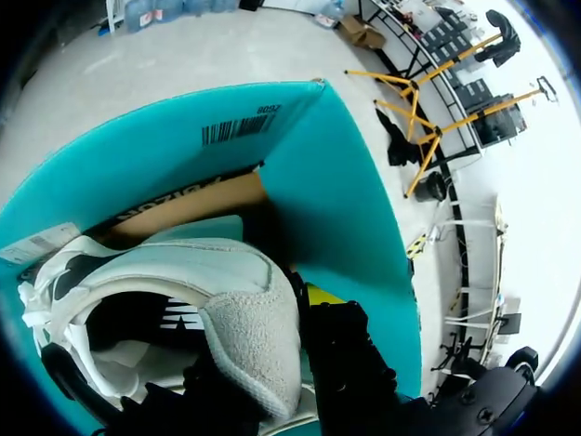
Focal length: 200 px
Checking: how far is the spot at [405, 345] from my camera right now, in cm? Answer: 10.5 cm
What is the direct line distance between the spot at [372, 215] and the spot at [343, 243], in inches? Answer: 1.5 in
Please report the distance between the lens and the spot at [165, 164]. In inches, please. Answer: 4.0 in
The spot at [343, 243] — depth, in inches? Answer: 5.1 in
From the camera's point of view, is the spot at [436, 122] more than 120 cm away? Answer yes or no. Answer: yes
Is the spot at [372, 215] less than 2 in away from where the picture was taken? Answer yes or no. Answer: no
